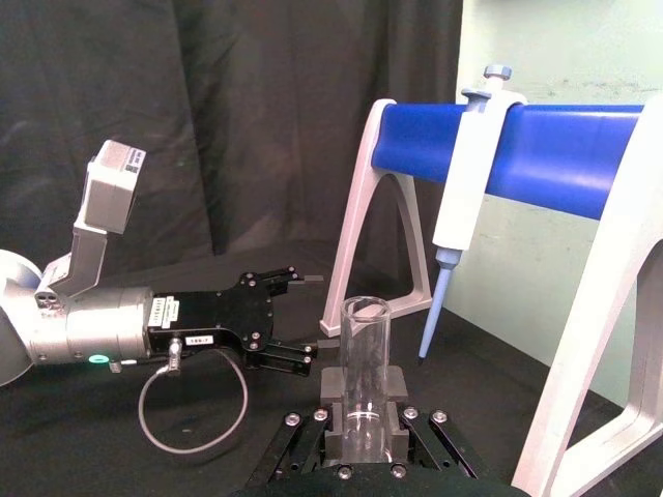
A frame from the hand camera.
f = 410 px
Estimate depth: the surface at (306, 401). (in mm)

405

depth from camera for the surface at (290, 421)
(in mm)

138

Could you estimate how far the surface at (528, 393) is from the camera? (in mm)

413

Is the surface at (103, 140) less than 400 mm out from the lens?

Nope.

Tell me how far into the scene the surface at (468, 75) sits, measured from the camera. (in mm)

803

